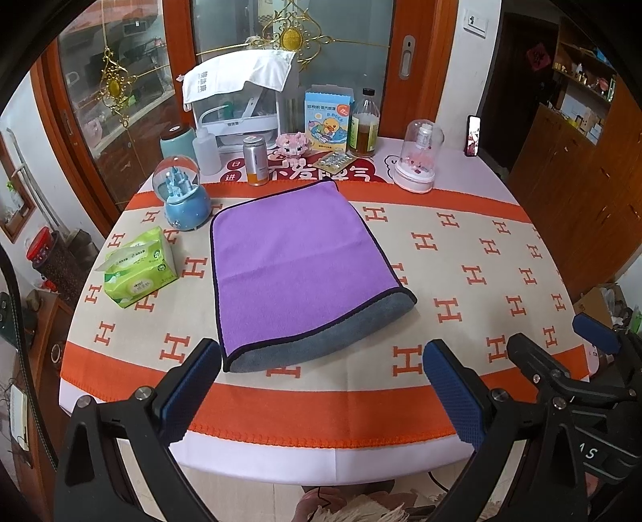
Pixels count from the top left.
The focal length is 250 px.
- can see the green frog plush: No.
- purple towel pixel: (297,265)
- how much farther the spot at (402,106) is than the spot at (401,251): 21.7cm.
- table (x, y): (481,256)
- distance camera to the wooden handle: Wooden handle not found.
